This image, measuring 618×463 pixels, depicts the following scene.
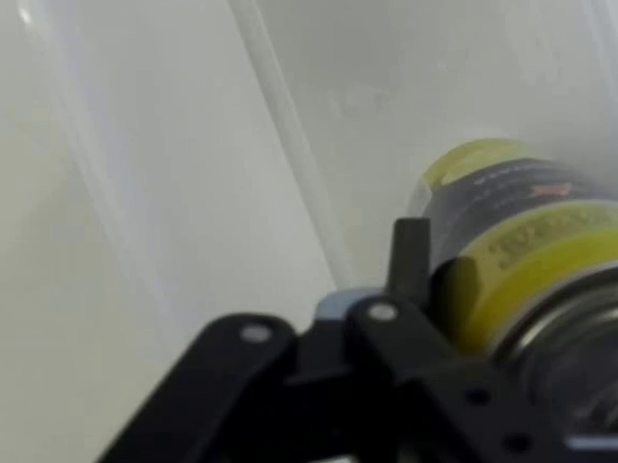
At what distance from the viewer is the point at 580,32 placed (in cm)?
26.5

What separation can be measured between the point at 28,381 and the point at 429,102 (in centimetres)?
17.7

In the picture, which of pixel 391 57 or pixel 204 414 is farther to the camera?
pixel 391 57

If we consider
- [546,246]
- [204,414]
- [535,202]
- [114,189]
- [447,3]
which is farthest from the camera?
[114,189]

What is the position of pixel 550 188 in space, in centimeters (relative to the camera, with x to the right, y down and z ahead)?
(5.1, -0.9, 16.3)

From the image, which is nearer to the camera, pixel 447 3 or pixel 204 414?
pixel 204 414

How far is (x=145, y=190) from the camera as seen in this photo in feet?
0.951

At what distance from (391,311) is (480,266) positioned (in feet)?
0.087

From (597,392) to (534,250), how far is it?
2.6 cm

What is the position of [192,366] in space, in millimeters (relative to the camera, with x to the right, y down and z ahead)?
(-15, 18, 112)

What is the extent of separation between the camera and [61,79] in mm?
285

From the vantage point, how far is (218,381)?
108 millimetres

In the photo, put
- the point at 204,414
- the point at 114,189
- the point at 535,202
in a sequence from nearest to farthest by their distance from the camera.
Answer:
1. the point at 204,414
2. the point at 535,202
3. the point at 114,189

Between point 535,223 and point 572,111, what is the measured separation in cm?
14.2

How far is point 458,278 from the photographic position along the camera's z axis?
0.482 ft

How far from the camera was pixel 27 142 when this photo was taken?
0.291 metres

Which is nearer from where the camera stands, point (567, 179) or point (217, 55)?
point (567, 179)

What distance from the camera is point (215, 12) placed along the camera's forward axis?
27.5 cm

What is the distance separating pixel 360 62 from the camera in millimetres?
274

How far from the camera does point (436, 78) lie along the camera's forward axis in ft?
0.894

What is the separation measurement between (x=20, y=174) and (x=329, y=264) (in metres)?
0.112

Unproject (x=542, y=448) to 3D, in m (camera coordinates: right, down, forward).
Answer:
(0.025, 0.024, 0.085)

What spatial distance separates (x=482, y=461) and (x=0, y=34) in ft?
0.830
